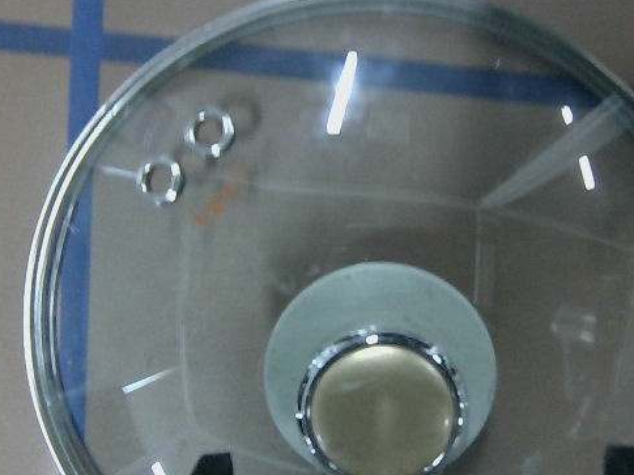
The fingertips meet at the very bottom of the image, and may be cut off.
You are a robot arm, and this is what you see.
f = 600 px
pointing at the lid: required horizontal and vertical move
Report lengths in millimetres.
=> 10 mm to the left, 52 mm up
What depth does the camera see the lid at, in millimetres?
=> 214 mm
